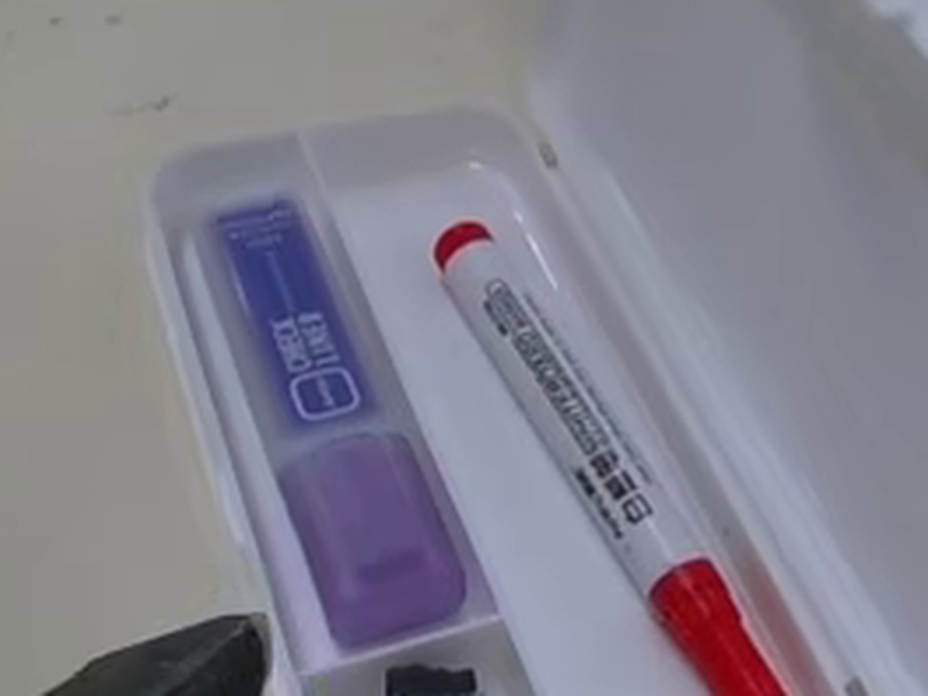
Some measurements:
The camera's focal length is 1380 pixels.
After a horizontal flip of the image, would the red marker at (660, 543) sit on the right side of the purple marker at (355, 487)?
Answer:
no
To bring the purple marker at (355, 487) into the middle of the view after focusing on the red marker at (660, 543), should I tell the operator to pan right or left?
Answer:
left
